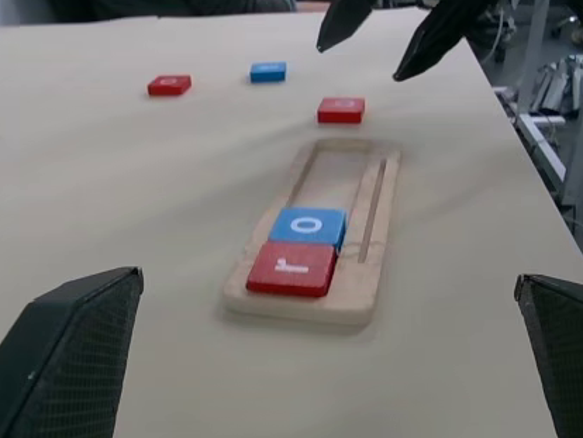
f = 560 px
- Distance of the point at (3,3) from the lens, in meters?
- 0.954m
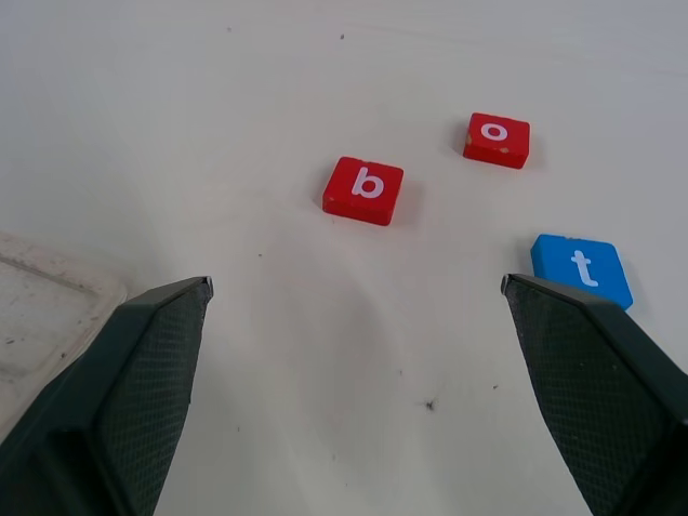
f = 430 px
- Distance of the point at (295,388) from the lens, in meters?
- 0.147m
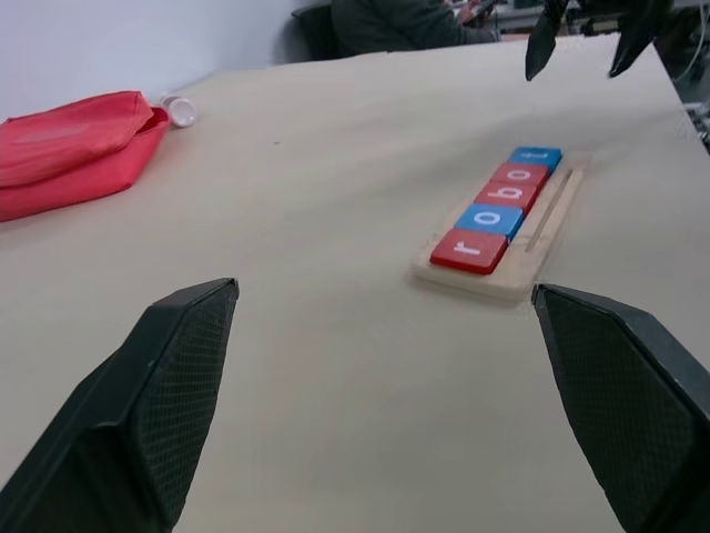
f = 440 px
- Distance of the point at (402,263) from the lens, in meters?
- 0.234m
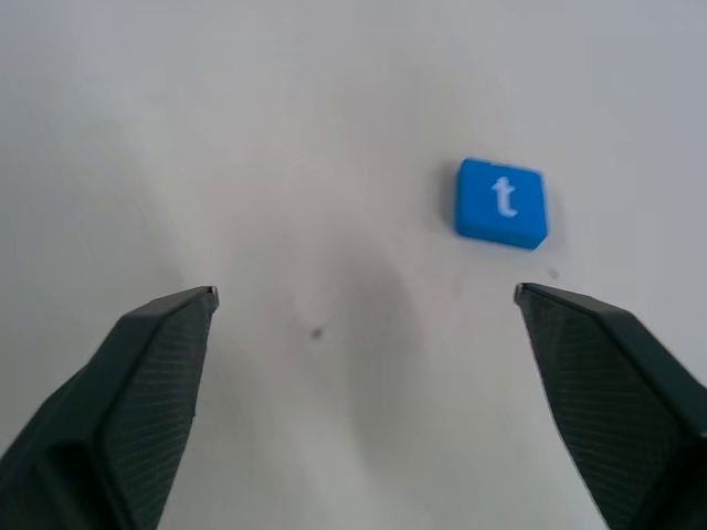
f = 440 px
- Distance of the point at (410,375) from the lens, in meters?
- 0.133m
